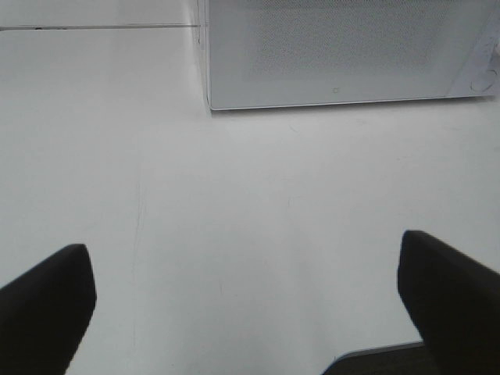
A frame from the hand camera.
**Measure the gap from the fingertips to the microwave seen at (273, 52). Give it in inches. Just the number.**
15.4

